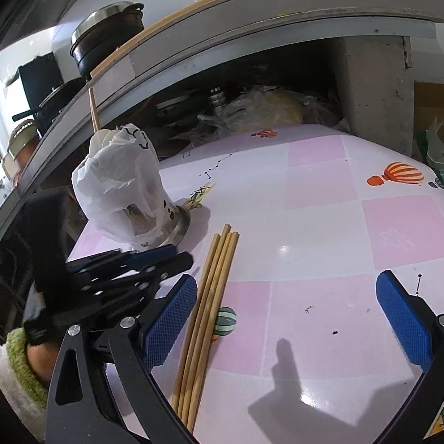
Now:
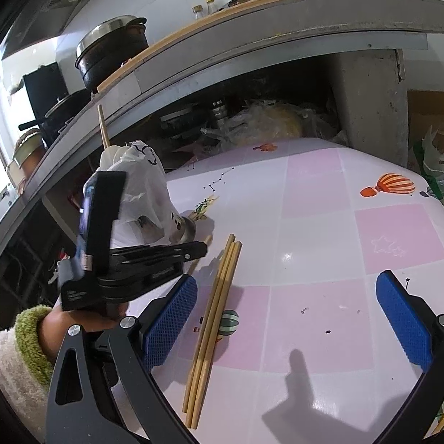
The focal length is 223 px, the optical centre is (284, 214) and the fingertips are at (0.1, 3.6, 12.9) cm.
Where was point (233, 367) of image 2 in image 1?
[231, 371]
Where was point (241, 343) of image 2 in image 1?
[239, 344]
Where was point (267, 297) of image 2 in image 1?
[267, 294]
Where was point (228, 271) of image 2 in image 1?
[224, 264]
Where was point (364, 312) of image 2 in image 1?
[375, 310]
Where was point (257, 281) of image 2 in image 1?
[257, 275]
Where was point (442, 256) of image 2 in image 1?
out of view
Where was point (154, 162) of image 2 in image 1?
[146, 147]
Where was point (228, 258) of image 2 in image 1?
[224, 250]
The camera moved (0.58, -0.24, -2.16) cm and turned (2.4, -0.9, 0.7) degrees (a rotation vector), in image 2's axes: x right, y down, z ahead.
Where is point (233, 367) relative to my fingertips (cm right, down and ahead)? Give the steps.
In image 1: (231, 371)
Lens distortion: noticeable, but triangulation still works here
With the camera's turn undone = (231, 371) rotated by (-2.4, 0.9, -0.7) degrees = (235, 385)
Disparity in y = 385 − 367 = 18 px
Pixels from centre = 385 − 214 = 171 px
Depth = (focal length × move down − pixels from centre × move ahead) ÷ disparity = (223 × (-0.24) − 171 × (-2.16)) ÷ 18 = (-53.52 − (-369.36)) ÷ 18 = 315.84 ÷ 18 = 17.5 cm
Right of the camera ≈ -5.1 cm
Down from the camera ≈ 15.0 cm
Offset = (right, down, depth) − fingertips = (-5.1, 15.0, 17.5) − (0.1, 3.6, 12.9) = (-5.2, 11.4, 4.6) cm
Would the fingertips close on that exact spot? no
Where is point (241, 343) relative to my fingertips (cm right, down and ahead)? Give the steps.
In image 1: (239, 344)
Lens distortion: noticeable, but triangulation still works here
With the camera's turn undone = (239, 344) rotated by (-2.4, 0.9, -0.7) degrees = (243, 357)
Disparity in y = 357 − 343 = 14 px
Pixels from centre = 357 − 214 = 143 px
Depth = (focal length × move down − pixels from centre × move ahead) ÷ disparity = (223 × (-0.24) − 143 × (-2.16)) ÷ 14 = (-53.52 − (-308.88)) ÷ 14 = 255.36 ÷ 14 = 18.2 cm
Right of the camera ≈ -4.1 cm
Down from the camera ≈ 12.2 cm
Offset = (right, down, depth) − fingertips = (-4.1, 12.2, 18.2) − (0.1, 3.6, 12.9) = (-4.2, 8.6, 5.3) cm
Would the fingertips close on that exact spot? no
